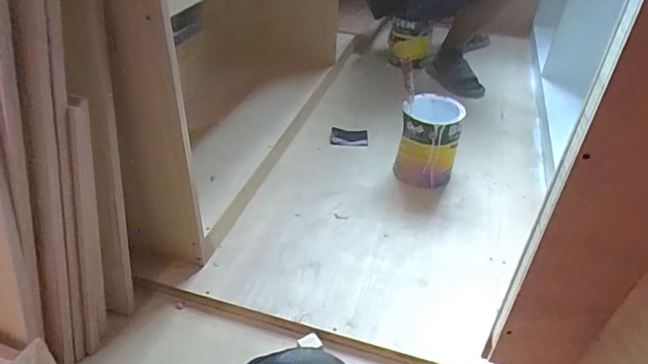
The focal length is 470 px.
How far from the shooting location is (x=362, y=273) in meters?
1.019

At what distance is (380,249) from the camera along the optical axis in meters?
1.068

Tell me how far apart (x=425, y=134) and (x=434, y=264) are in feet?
0.991

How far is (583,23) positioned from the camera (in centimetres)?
143.6

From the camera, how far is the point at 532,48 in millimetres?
1687

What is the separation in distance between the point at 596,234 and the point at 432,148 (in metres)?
0.567

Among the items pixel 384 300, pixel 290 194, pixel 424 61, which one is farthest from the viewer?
pixel 424 61

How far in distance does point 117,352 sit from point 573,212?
2.704 feet

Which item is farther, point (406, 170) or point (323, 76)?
point (323, 76)

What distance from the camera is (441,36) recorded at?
5.439ft

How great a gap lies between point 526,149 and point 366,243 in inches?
22.78

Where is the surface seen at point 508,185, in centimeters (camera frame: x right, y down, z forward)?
(47.2, 1.0, 121.6)

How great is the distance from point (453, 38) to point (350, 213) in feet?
2.806

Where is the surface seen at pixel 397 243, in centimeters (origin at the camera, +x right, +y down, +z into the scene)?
(16.8, 13.9, 108.1)

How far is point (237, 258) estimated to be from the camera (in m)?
1.039

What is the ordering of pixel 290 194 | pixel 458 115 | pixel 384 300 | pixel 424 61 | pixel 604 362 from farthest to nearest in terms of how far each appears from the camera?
1. pixel 424 61
2. pixel 290 194
3. pixel 458 115
4. pixel 384 300
5. pixel 604 362

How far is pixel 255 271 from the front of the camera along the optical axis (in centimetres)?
103.0

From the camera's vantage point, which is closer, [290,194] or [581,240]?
[581,240]

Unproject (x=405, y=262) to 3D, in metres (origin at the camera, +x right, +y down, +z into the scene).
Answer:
(0.177, 0.176, 1.039)

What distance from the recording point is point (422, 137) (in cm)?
112.2

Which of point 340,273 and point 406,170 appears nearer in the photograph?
point 340,273

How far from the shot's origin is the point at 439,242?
1077mm

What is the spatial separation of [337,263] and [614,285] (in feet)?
1.806
